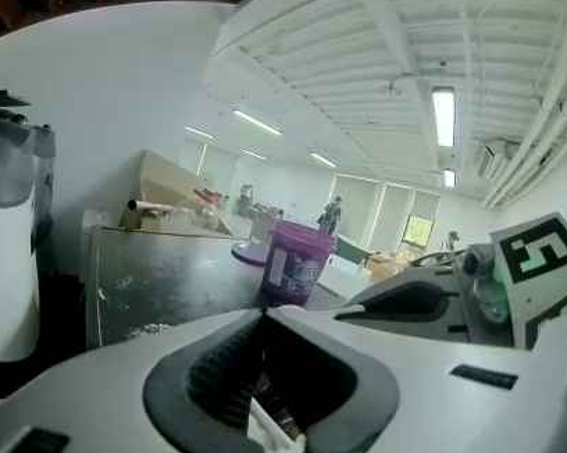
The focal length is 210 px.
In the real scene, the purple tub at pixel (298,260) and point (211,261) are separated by 0.25m, point to point.
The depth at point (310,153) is 4.77m.
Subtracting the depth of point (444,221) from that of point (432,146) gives -1.41m.
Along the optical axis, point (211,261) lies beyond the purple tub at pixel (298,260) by 0.10m.
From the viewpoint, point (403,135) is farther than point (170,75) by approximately 1.99m.
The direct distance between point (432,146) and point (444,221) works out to 2.23m.
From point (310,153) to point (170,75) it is 3.97m.
